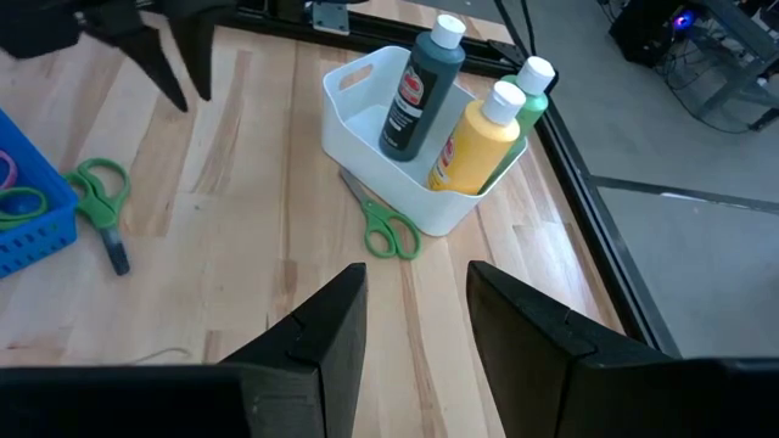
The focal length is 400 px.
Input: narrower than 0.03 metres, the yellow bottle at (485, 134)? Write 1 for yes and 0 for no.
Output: 0
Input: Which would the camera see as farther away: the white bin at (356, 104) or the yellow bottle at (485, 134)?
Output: The white bin.
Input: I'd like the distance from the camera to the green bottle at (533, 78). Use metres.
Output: 0.342 metres.
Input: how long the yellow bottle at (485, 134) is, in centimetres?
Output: 10.1 centimetres.
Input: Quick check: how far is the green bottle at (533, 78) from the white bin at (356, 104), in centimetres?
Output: 20.7 centimetres.
